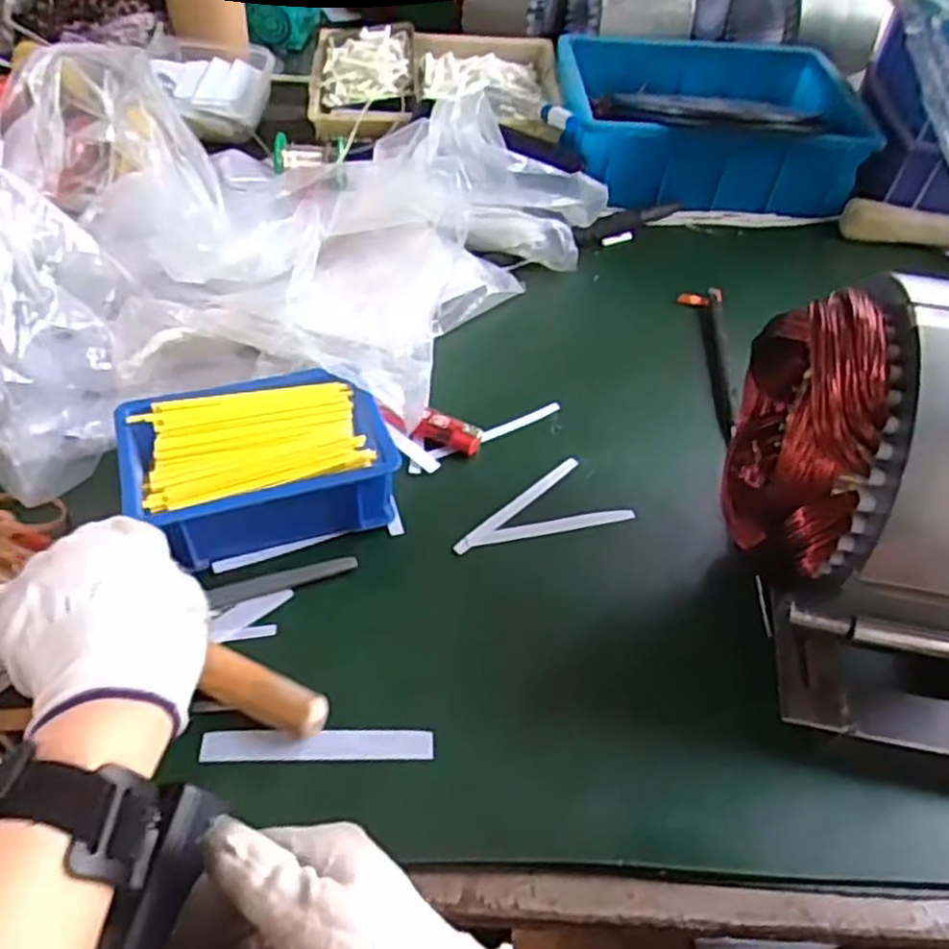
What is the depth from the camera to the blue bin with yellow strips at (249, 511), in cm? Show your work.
Edge pixels: (119, 495), (396, 447)
True span across the line of sight ≈ 16.2 cm
Span in pixels = √((396 − 119)² + (495 − 447)²) = 281 px
Focal length ≈ 750 px
Distance = focal length × true span / span in pixels = 750 × 16.2 / 281 = 43.2 cm
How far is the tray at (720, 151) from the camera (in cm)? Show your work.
Edge pixels: (567, 123), (884, 139)
True span across the line of sight ≈ 31.9 cm
Span in pixels = √((884 − 567)² + (139 − 123)²) = 317 px
Distance = focal length × true span / span in pixels = 750 × 31.9 / 317 = 75.5 cm
